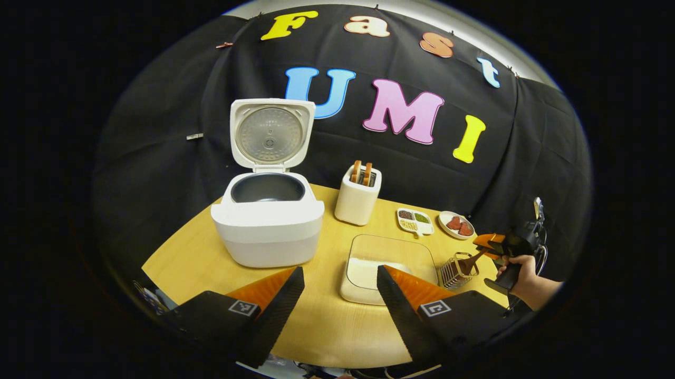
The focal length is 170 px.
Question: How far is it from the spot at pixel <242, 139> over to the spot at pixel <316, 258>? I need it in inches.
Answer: 17.5 in

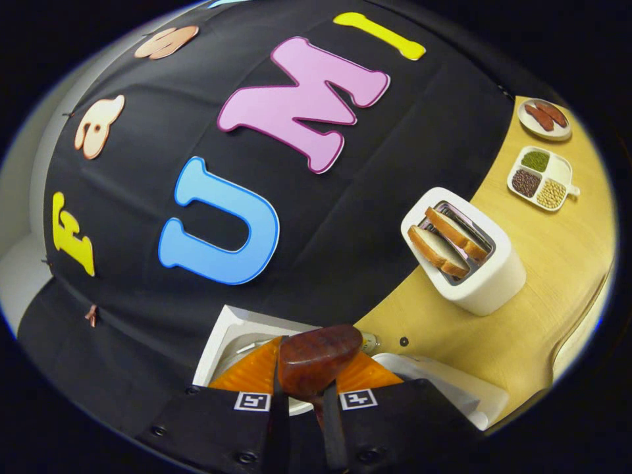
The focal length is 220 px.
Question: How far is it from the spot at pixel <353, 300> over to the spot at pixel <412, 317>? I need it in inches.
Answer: 8.0 in

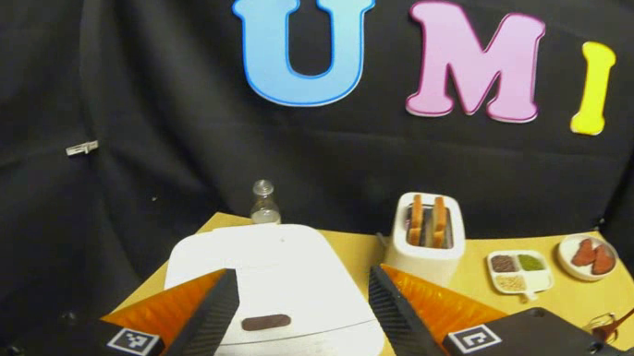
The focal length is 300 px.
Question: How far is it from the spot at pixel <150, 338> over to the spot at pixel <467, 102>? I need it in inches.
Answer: 28.5 in

